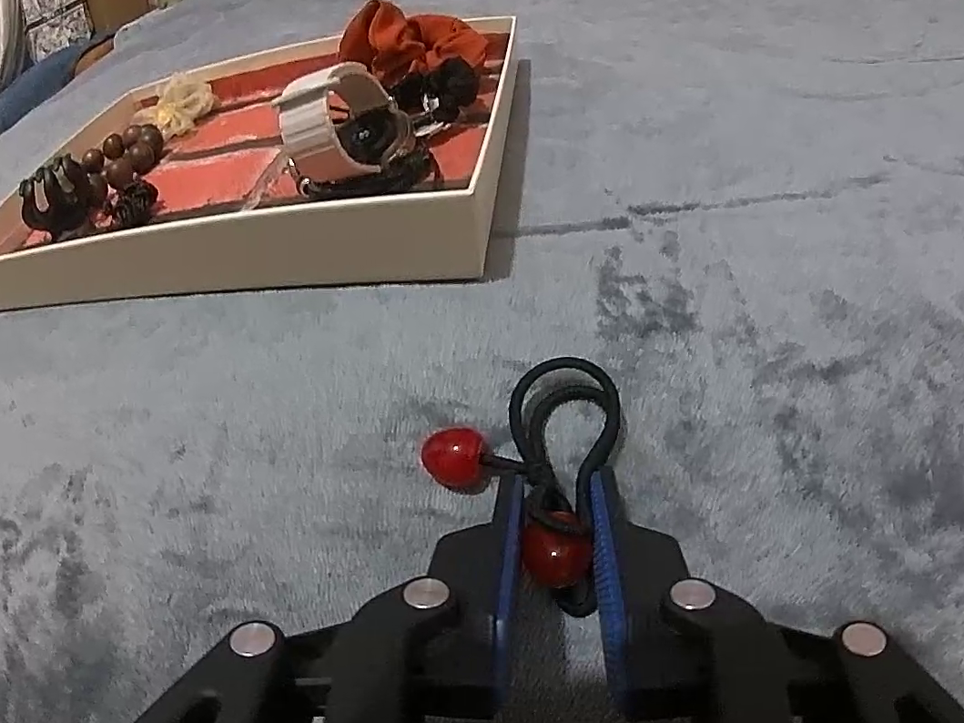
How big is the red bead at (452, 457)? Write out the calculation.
Real span ≈ 1.5 cm
Edges: (448, 487), (458, 426)
Span in pixels = √((458 - 448)² + (487 - 426)²) = 62 px
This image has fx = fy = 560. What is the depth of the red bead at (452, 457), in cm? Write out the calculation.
Distance = focal length · real span / span in pixels = 560 · 1.5 / 62 = 13.5 cm
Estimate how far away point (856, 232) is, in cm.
20.0
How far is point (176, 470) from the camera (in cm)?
13.5
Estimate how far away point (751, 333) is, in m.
0.17
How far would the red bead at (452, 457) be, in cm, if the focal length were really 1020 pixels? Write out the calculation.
Distance = focal length · real span / span in pixels = 1020 · 1.5 / 62 = 24.7 cm
